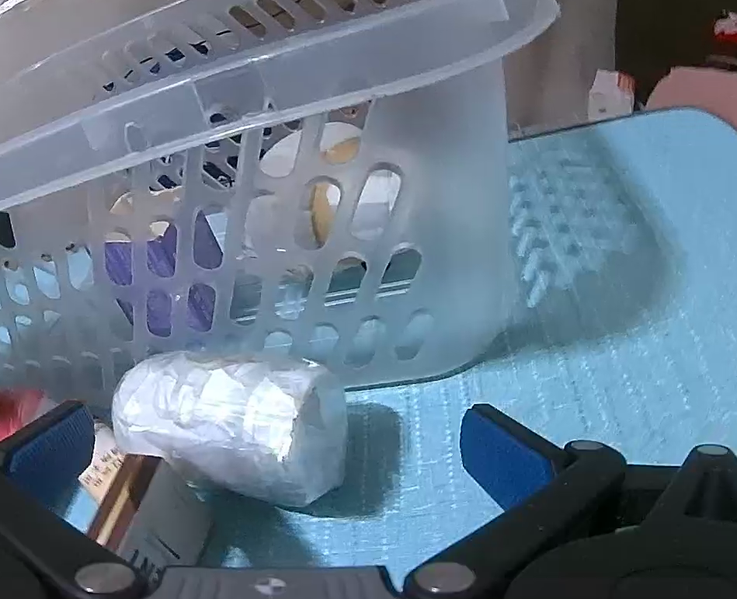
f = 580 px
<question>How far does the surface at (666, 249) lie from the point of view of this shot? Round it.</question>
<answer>Maybe 22 cm.</answer>
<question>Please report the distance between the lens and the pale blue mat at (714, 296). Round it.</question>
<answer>It's about 19 cm away.</answer>
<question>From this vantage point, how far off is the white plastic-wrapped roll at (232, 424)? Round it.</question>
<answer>The camera is 15 cm from the white plastic-wrapped roll at (232, 424).</answer>
